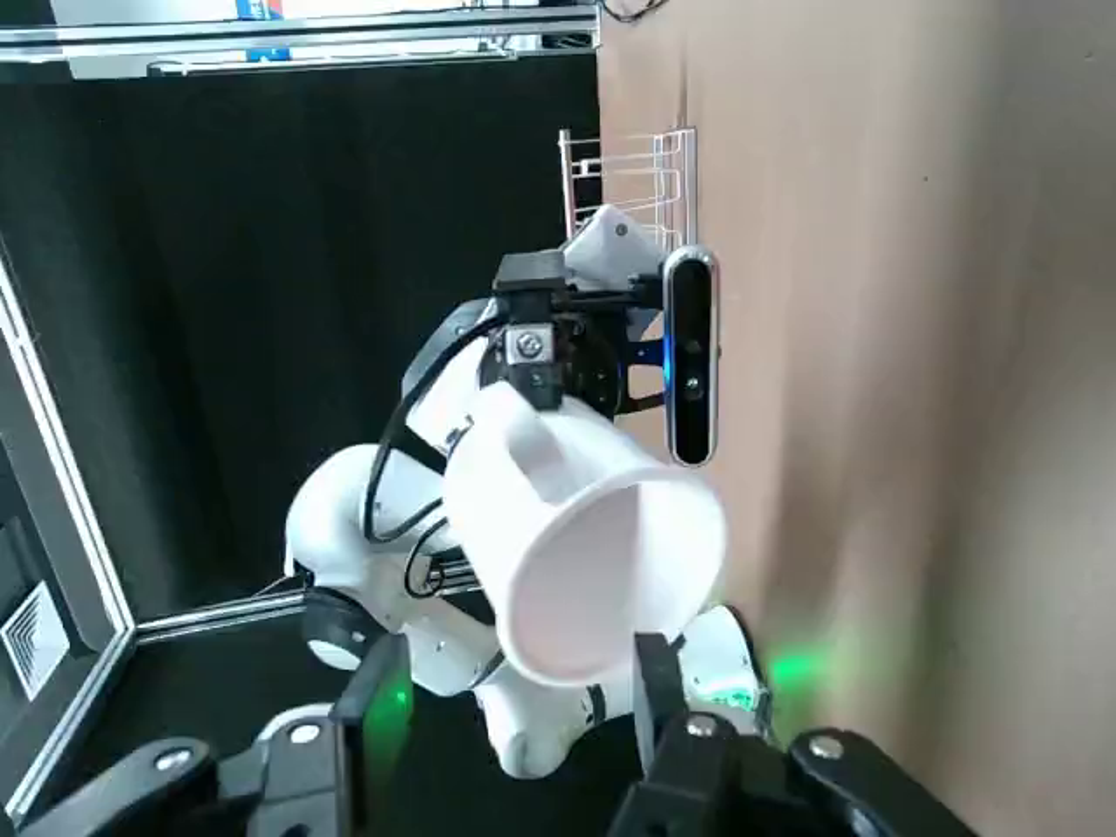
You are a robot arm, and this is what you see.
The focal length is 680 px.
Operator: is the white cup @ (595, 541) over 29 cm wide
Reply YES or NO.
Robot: NO
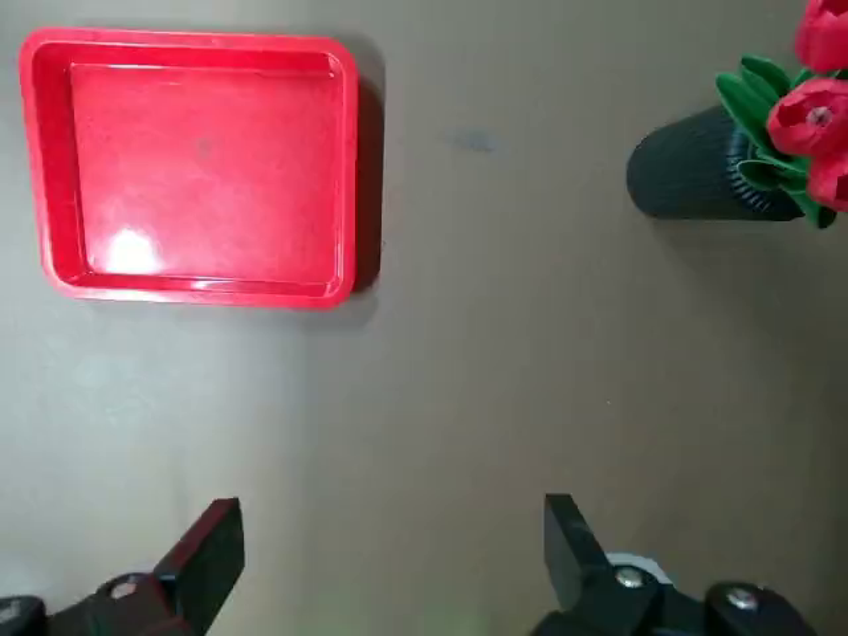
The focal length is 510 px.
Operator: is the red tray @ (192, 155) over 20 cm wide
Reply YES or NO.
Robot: YES
